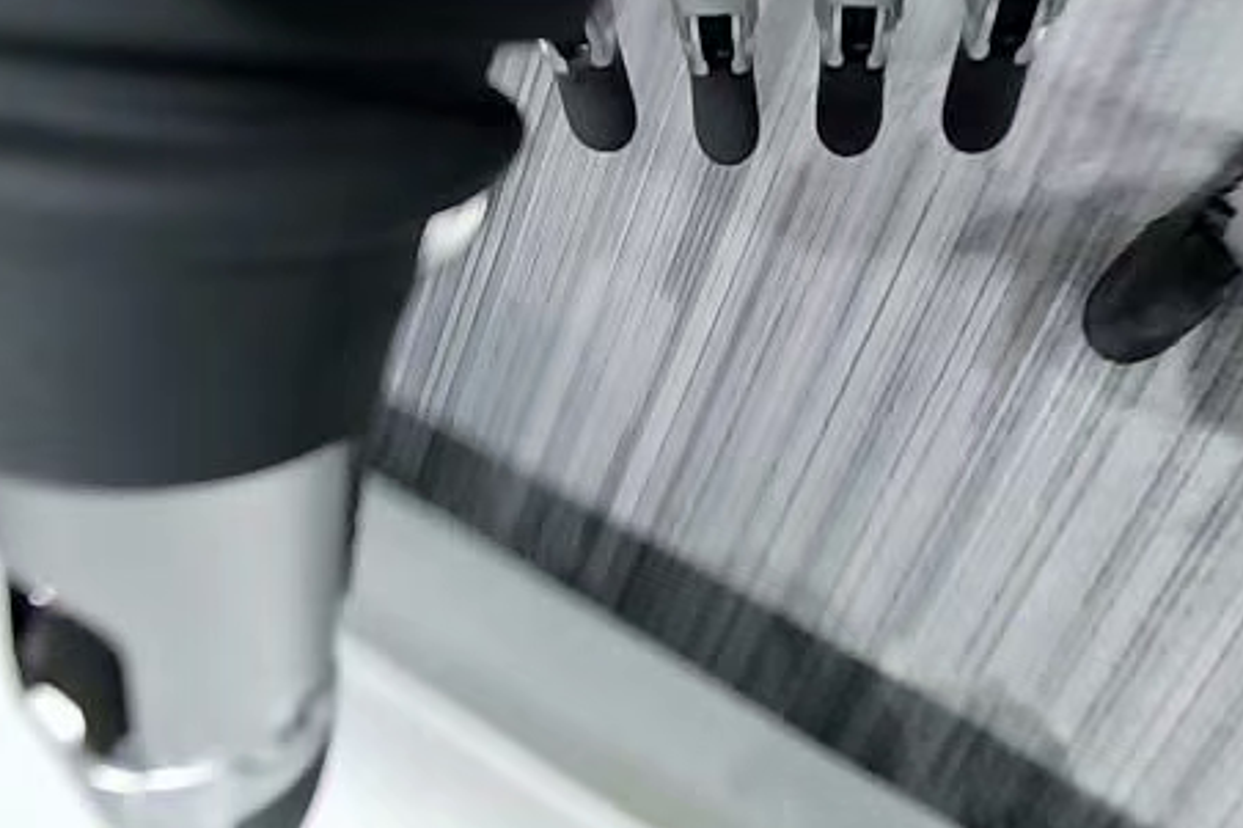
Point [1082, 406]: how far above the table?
0.0 cm.

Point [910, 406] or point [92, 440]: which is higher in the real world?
Point [92, 440].

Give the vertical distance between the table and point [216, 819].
56.0 cm.

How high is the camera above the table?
62.6 cm.

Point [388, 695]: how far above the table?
23.3 cm.

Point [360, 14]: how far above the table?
57.6 cm.

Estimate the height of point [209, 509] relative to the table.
57.5 cm.

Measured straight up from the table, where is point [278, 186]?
57.8 cm.

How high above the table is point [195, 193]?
58.1 cm.

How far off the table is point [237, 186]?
58.0 cm.

